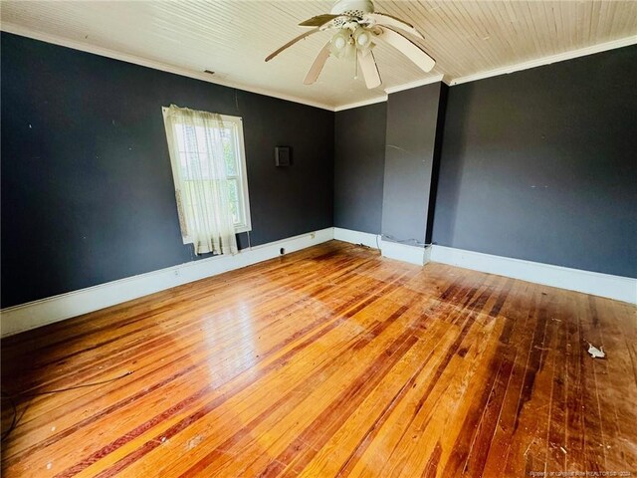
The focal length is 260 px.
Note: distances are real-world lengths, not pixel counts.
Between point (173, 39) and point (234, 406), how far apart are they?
10.5 feet

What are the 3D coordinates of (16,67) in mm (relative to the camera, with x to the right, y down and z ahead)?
(-2644, -1503, 2238)

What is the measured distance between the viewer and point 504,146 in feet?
11.3

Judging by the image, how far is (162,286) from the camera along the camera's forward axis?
10.8ft

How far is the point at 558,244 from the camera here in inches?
126

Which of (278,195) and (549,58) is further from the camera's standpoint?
(278,195)

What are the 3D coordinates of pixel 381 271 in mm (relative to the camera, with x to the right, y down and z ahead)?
(955, 489, 3865)

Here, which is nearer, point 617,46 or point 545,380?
point 545,380

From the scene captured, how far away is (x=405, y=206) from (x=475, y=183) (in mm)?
1008

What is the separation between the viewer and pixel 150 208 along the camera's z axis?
10.2ft

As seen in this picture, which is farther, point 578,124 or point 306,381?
point 578,124

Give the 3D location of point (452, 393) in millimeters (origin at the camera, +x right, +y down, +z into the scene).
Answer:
(904, 1046, 1728)

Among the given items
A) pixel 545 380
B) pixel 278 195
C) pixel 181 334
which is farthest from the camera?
pixel 278 195

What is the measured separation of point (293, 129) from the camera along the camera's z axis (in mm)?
4484

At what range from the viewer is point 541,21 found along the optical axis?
222 cm

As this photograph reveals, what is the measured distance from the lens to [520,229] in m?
3.46

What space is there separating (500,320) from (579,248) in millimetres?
1575

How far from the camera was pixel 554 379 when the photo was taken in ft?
6.04

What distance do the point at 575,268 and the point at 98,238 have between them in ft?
18.3

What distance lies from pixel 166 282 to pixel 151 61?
260 centimetres

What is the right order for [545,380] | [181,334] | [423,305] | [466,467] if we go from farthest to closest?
1. [423,305]
2. [181,334]
3. [545,380]
4. [466,467]

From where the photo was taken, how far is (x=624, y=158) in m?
2.74

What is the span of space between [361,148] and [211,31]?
315 centimetres
